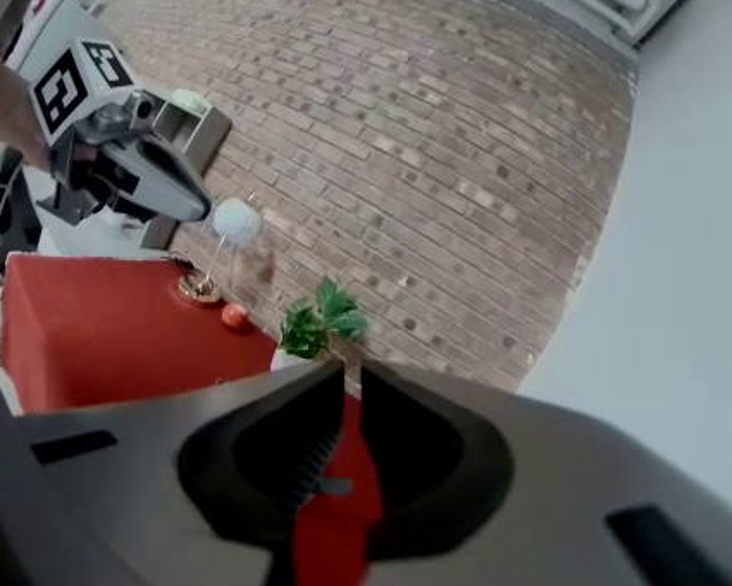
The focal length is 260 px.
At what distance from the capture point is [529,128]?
72.4 cm

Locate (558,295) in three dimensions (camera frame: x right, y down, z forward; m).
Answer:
(0.653, 0.034, 0.799)

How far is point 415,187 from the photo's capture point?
0.79 m

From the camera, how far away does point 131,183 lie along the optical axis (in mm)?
152

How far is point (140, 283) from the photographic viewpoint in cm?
62.3

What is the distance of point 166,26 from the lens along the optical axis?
2.513ft

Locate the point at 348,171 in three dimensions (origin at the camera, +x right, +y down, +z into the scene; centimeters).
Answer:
(-5.4, -40.5, 80.8)

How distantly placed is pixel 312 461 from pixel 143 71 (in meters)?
1.91

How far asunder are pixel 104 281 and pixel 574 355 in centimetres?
132.9

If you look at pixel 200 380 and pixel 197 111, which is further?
pixel 197 111

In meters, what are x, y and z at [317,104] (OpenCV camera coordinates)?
(-0.170, -0.684, 0.781)

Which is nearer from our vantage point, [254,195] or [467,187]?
[467,187]

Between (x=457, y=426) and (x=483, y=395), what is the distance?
0.02m

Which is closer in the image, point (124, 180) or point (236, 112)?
point (124, 180)

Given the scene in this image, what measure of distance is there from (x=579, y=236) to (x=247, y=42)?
1.59 meters

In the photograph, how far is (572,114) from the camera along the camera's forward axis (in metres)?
0.70

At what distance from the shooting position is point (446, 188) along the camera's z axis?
0.79 m

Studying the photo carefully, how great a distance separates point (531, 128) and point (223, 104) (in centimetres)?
123.1

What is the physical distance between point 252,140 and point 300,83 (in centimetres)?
29.8

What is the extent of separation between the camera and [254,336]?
825mm

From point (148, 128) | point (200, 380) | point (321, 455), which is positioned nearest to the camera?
point (321, 455)

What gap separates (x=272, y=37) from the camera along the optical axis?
747mm

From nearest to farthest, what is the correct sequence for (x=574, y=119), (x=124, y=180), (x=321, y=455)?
(x=321, y=455), (x=124, y=180), (x=574, y=119)
